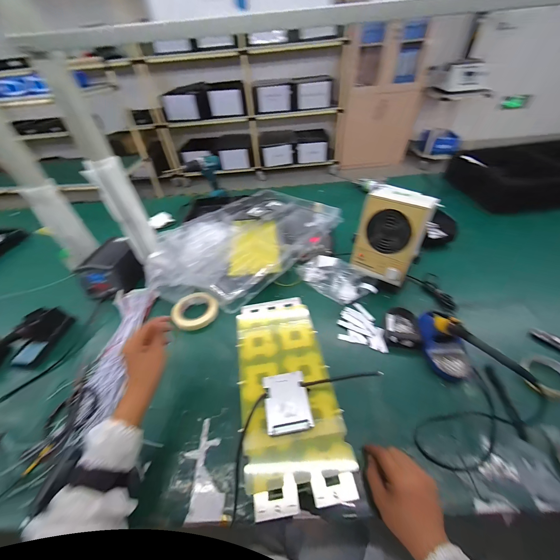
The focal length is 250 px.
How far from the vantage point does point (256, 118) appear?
95.80 inches

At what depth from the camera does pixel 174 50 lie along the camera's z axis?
2042 mm

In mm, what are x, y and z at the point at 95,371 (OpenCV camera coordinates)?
(-417, 207, 555)

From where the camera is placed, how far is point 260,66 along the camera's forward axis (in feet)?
7.34

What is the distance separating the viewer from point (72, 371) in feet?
1.84

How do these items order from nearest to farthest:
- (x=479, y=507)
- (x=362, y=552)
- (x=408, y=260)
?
(x=479, y=507)
(x=362, y=552)
(x=408, y=260)

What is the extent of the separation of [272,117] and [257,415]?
279.0 centimetres

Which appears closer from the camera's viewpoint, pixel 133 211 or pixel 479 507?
pixel 479 507

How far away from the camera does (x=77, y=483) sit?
326 mm

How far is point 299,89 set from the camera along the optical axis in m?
2.30

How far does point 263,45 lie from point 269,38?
0.07 metres

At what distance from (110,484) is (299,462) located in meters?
0.25

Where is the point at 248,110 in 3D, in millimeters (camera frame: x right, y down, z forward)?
(-308, -1646, 2384)

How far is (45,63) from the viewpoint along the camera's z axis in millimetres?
455

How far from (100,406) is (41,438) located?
0.12 m

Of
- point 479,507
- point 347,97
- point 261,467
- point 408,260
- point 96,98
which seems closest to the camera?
point 261,467

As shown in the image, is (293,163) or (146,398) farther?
(293,163)

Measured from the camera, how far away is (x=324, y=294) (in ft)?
2.26

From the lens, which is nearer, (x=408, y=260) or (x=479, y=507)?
(x=479, y=507)

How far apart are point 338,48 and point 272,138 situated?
2.930 feet

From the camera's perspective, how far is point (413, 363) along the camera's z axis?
52.6cm

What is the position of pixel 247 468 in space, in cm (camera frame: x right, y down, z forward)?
(-4.0, 23.5, 30.6)

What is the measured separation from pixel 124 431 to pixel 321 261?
59.6 cm
